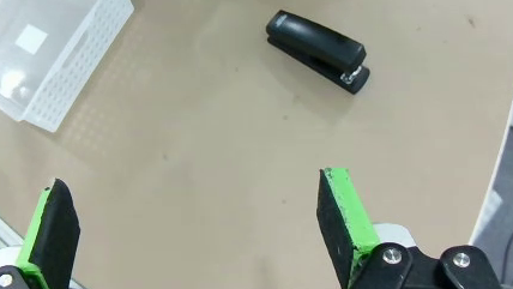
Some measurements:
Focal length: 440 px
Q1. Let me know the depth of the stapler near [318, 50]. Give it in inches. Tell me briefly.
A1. The z-distance from the camera to the stapler near [318, 50] is 16.8 in.

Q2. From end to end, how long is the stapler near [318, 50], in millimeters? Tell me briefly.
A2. The overall length of the stapler near [318, 50] works out to 119 mm.

